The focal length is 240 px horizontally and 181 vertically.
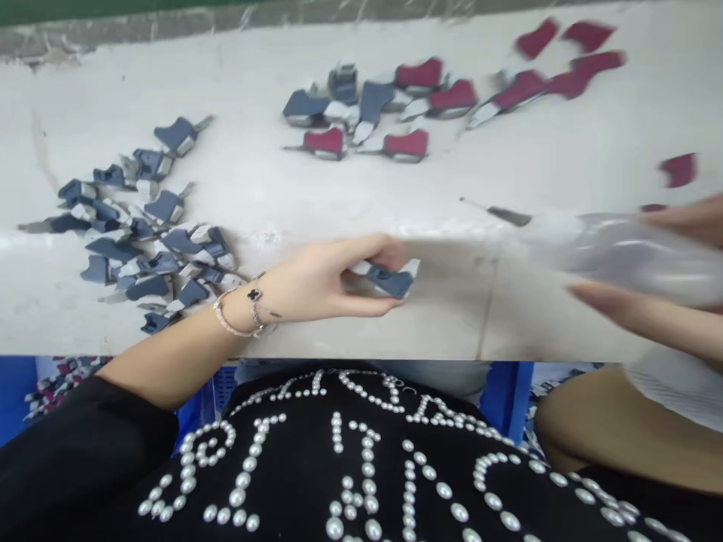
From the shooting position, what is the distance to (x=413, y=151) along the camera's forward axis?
0.211m

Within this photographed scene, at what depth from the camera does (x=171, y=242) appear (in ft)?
0.630

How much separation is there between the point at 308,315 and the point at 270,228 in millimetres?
121

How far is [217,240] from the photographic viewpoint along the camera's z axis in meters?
0.197

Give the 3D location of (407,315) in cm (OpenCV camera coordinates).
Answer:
(4.4, 6.0, 26.0)

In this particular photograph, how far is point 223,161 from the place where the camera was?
19.8 centimetres

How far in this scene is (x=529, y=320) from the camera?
0.281 meters

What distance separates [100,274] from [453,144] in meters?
0.376

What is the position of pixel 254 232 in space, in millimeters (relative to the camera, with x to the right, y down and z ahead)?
(-107, -50, 218)

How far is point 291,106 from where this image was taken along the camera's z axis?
18.3 centimetres

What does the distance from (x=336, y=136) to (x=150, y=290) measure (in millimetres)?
255

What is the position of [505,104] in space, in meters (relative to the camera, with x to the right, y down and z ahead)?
(0.115, -0.182, 0.220)

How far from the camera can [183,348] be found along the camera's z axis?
16.3 cm

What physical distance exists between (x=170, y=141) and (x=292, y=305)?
22.0 cm

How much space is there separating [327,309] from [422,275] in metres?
0.118

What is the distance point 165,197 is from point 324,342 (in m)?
0.249

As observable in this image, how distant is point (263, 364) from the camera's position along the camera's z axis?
13.16 inches

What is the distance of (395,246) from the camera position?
7.10 inches
